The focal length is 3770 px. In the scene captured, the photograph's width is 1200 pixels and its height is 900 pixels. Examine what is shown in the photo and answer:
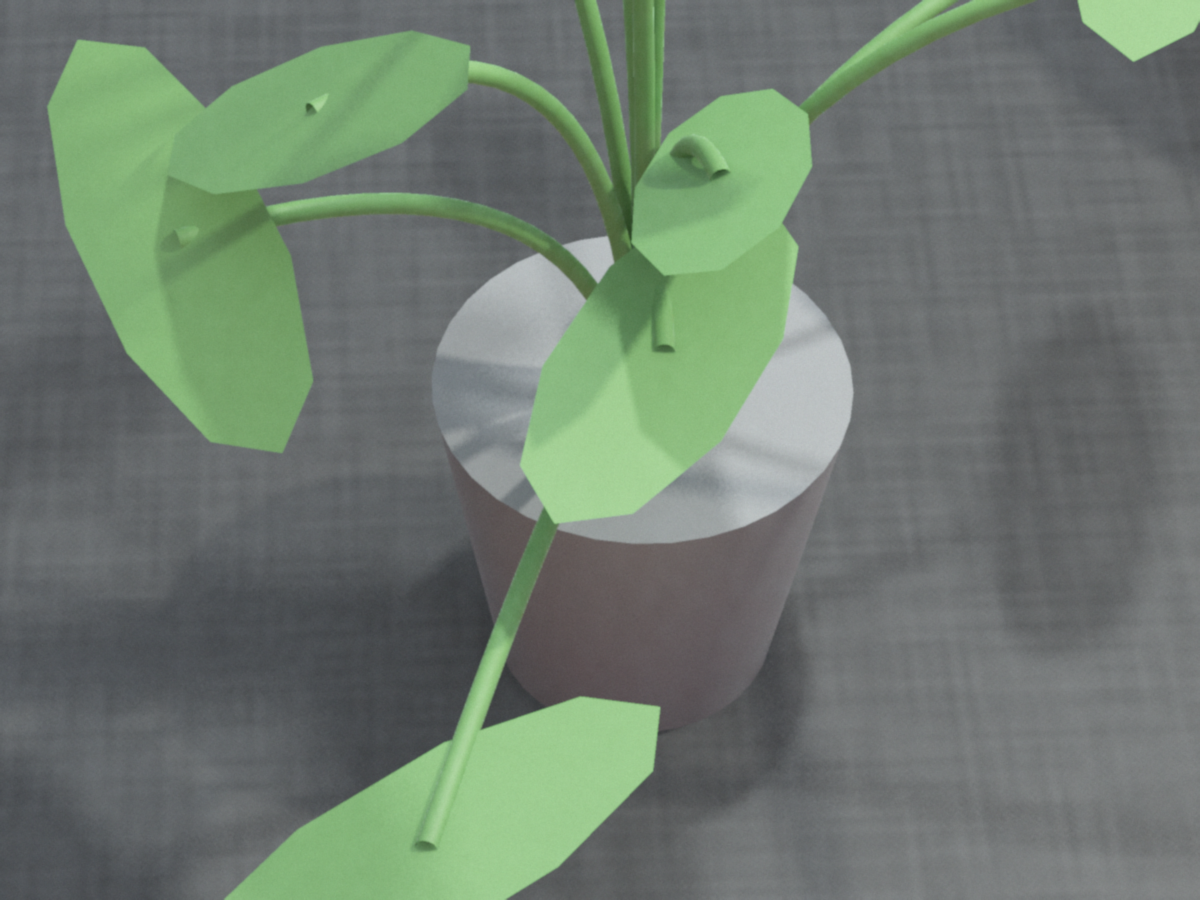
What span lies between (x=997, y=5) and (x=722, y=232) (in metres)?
0.08

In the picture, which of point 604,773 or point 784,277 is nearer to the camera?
point 604,773

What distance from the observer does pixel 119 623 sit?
0.83 metres

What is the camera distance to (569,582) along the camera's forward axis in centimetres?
76.8

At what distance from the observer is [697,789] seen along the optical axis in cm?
80.7

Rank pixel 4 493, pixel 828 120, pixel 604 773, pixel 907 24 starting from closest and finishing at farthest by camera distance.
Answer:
pixel 604 773 < pixel 907 24 < pixel 4 493 < pixel 828 120

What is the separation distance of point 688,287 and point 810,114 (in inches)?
1.88

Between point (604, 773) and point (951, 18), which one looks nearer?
point (604, 773)

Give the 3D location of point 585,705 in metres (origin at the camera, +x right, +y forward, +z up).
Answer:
(-0.003, 0.655, -0.044)

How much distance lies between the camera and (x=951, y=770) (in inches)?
31.94

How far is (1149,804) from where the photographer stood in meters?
0.81

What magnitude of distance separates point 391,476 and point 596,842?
0.11m

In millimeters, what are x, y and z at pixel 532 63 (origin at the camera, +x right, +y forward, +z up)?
(-17, 959, 98)

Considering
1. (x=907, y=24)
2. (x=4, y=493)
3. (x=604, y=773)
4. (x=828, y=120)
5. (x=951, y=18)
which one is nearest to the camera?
(x=604, y=773)

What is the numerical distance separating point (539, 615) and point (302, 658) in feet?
0.23

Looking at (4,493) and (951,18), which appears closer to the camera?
(951,18)

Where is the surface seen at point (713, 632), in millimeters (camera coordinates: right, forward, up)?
(24, 787, -38)

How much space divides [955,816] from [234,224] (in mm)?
218

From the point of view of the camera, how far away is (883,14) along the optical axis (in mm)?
974

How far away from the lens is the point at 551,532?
2.267ft

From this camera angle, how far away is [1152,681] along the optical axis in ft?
2.72

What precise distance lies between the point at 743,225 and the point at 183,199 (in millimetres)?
110

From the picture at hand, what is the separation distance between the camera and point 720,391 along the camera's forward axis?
674mm
